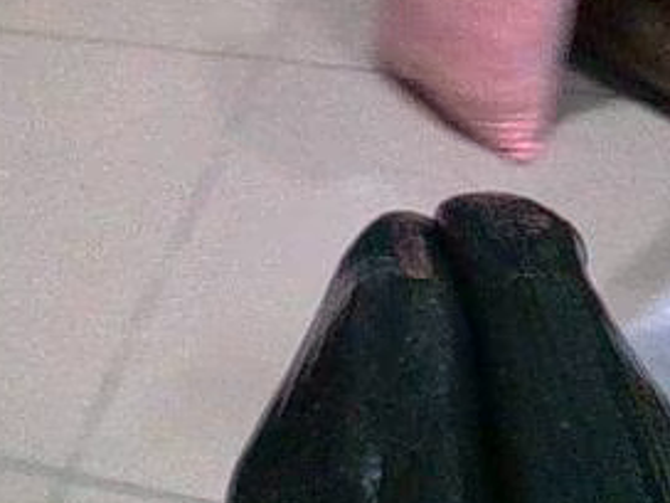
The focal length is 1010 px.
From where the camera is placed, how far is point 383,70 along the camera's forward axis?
1.167m

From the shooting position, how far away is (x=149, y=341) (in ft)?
3.089

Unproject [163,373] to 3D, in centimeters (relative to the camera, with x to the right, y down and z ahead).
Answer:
(-15.1, 10.7, 92.0)

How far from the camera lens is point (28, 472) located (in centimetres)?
87.1

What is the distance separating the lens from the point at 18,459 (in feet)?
2.888

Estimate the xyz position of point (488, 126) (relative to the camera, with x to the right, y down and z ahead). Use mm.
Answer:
(162, -131, 1043)

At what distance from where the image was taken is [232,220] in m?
1.026

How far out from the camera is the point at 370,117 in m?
1.113

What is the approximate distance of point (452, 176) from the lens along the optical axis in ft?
3.430

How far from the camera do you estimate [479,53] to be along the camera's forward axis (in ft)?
3.260

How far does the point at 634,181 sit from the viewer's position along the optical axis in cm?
102.2

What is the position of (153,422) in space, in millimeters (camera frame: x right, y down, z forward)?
(-154, 145, 891)
